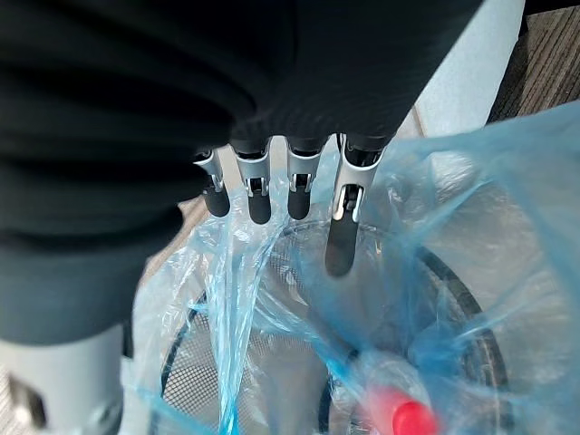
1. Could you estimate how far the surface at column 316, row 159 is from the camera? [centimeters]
The depth is 14.6 cm.
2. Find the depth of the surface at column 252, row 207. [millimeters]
Estimated at 189 mm.
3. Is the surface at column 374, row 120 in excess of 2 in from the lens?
yes
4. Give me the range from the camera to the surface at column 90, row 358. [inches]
Around 3.1 in.
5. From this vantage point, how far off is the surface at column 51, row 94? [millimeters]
Estimated at 46 mm.
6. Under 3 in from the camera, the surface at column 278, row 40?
yes
